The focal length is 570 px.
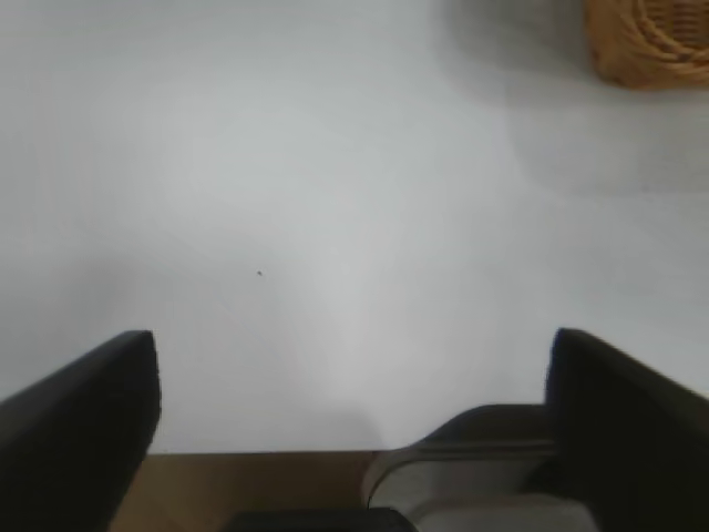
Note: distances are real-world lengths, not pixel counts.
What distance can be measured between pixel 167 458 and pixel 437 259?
0.586ft

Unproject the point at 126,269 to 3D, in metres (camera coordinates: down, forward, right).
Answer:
(0.010, 0.313, -0.128)

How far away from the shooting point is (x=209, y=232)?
31.9 centimetres

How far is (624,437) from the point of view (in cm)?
9.5

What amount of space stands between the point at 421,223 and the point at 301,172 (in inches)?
2.95

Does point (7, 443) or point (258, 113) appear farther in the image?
point (258, 113)

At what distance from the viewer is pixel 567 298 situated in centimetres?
32.3

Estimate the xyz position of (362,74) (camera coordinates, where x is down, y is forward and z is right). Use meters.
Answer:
(-0.106, 0.345, 0.001)

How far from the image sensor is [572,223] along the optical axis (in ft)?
1.096

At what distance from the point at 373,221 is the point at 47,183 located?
182 mm

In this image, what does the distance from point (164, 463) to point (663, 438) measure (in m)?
0.275

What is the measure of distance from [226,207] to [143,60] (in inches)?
4.05

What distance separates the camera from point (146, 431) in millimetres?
118

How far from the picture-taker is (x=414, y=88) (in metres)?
0.346

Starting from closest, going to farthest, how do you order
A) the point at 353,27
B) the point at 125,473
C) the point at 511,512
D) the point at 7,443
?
the point at 7,443 < the point at 125,473 < the point at 511,512 < the point at 353,27

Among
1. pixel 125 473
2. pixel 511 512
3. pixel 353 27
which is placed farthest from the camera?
pixel 353 27

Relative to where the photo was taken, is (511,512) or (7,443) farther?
(511,512)

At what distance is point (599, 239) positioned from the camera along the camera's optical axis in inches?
13.09

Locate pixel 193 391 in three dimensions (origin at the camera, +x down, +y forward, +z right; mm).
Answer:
(74, 303, -89)

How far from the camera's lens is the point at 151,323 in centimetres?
30.9

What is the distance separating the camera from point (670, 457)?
8.2 cm

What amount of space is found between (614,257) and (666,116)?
89 millimetres
